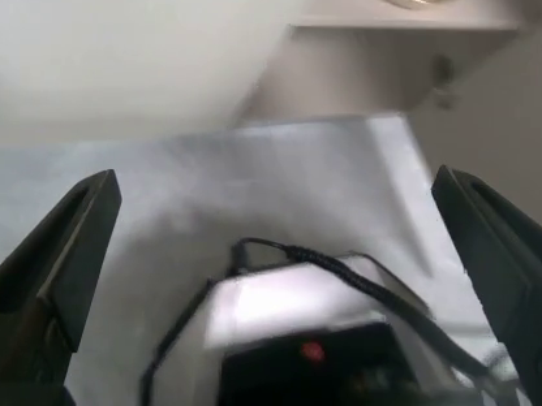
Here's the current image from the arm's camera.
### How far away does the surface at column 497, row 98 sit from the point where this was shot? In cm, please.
69.8 cm.

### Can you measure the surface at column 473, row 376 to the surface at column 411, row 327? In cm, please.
13.5 cm.

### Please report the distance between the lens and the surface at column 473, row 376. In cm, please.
68.0 cm.

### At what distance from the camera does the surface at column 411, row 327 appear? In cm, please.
65.9 cm.

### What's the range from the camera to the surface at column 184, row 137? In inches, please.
33.2 in.

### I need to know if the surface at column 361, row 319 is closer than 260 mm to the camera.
No.

